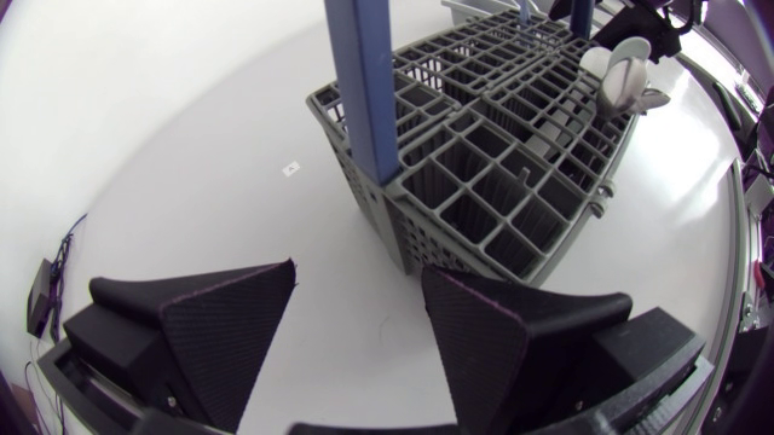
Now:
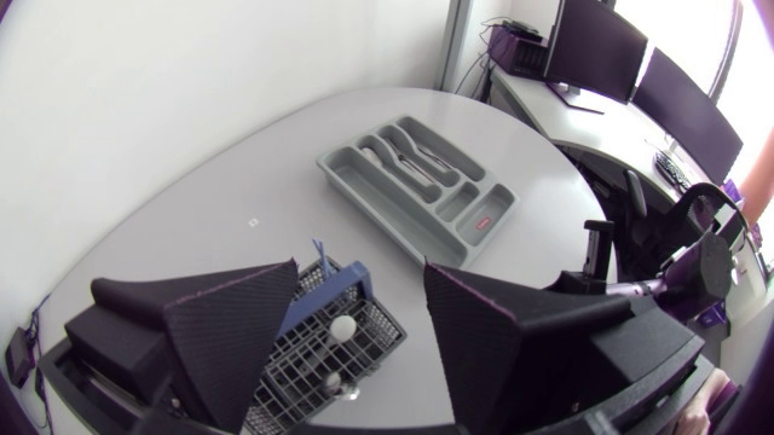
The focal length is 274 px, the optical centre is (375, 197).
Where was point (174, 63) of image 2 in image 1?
out of view
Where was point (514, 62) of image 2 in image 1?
out of view
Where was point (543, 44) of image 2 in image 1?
out of view
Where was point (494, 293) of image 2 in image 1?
on the gripper
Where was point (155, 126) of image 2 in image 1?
out of view
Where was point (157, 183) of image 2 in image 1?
[238, 59]
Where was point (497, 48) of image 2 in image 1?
out of view
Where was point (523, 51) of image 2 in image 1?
out of view
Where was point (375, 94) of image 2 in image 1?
out of view
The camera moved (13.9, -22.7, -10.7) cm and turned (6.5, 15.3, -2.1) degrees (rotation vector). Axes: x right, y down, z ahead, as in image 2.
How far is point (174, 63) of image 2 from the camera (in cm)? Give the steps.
Same point in image 1: out of view, so can't triangulate
Estimated depth ≈ 42.0 cm
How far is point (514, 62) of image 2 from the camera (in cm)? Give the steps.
Same point in image 1: out of view, so can't triangulate
Estimated depth ≈ 105.3 cm
